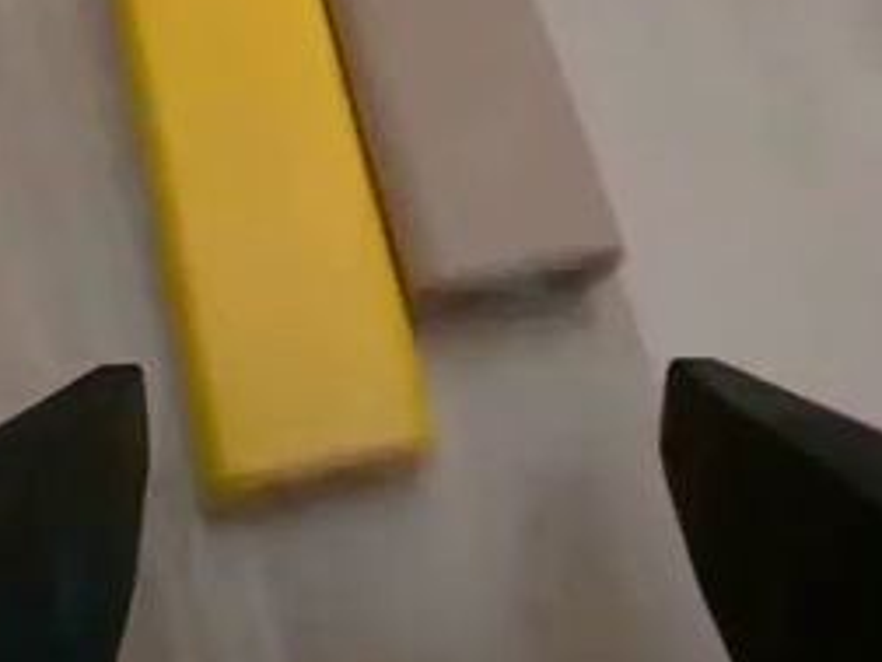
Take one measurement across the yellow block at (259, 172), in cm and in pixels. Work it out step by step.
Real size ~ 2.3 cm
Edge pixels: (155, 192), (361, 154)
Size in pixels = sqrt((361 - 155)**2 + (192 - 154)**2) = 209 px
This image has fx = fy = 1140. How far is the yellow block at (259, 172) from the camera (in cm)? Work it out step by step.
Distance = focal length * real size / size in pixels = 1140 * 2.3 / 209 = 12.5 cm
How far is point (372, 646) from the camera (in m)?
0.118
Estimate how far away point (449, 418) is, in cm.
12.8
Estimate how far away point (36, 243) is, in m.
0.134
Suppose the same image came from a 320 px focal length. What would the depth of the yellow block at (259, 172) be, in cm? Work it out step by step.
Distance = focal length * real size / size in pixels = 320 * 2.3 / 209 = 3.5 cm
